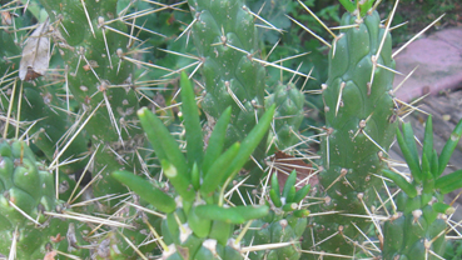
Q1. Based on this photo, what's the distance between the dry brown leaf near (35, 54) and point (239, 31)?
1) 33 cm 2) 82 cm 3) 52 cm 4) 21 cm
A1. 4)

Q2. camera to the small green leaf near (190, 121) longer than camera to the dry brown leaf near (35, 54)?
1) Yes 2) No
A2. 2)

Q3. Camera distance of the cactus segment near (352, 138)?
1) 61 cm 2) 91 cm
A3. 1)

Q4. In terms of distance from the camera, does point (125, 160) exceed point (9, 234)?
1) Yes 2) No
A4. 1)

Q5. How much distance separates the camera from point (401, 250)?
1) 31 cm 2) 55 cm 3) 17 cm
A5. 2)

